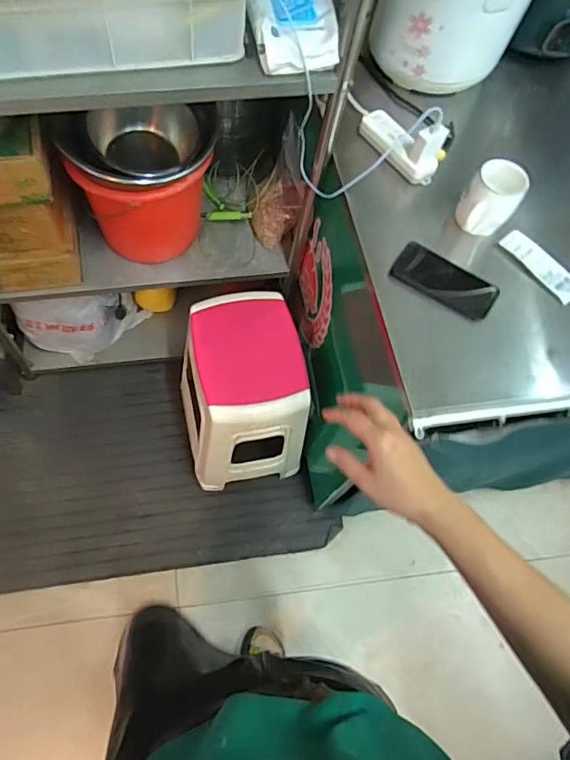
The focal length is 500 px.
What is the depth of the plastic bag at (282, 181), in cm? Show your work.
Edges: (299, 121), (256, 240)
Real size ≈ 30.9 cm
Size in pixels = √((299 - 256)² + (240 - 121)²) = 127 px
Depth = focal length × real size / size in pixels = 500 × 30.9 / 127 = 121.7 cm
